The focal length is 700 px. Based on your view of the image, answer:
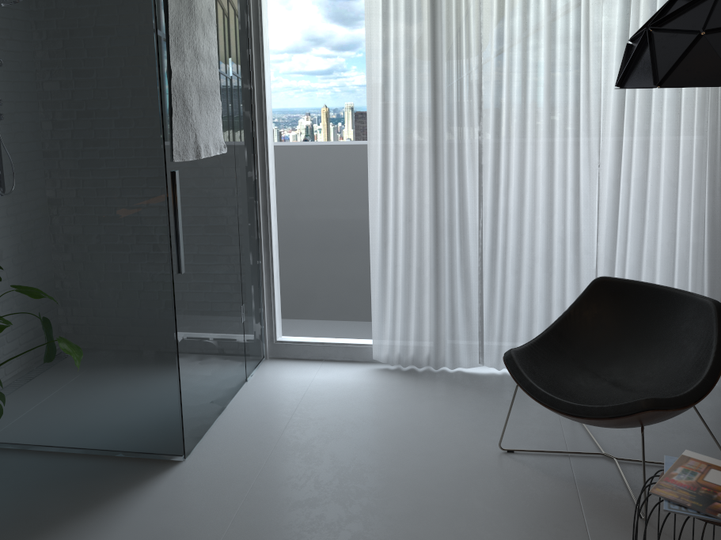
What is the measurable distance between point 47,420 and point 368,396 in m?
1.54

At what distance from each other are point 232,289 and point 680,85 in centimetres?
257

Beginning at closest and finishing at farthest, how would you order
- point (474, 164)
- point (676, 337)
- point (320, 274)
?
point (676, 337)
point (474, 164)
point (320, 274)

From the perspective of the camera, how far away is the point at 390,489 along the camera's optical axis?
2.91 m

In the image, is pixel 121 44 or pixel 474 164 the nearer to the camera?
pixel 121 44

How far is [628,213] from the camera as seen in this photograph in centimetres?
365

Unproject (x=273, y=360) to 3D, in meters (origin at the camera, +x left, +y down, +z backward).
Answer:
(0.52, 0.54, -4.25)

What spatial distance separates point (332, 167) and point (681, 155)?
1.87 m

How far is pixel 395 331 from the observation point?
404cm

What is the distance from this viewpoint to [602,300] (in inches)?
130

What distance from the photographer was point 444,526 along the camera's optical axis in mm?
2668

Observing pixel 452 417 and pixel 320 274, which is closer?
pixel 452 417

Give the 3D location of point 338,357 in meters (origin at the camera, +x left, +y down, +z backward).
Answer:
(0.13, 0.52, -4.22)

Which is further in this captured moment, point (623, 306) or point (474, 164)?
point (474, 164)

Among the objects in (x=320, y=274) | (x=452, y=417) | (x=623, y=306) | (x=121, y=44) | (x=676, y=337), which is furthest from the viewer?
(x=320, y=274)

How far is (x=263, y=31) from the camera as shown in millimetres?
3816

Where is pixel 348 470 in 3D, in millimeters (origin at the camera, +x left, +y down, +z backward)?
(51, 841, -3048)

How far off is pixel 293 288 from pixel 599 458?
1.94 metres

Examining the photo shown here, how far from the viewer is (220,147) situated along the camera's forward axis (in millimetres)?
3403

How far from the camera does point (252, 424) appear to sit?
136 inches

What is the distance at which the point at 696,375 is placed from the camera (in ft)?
9.24

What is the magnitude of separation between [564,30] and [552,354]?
1.63 meters

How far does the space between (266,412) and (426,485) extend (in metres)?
1.00
